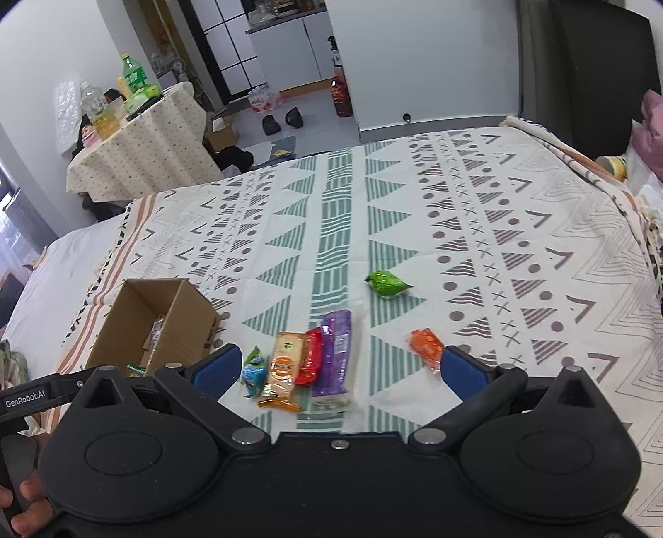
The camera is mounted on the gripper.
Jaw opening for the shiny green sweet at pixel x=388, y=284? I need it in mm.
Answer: about 43mm
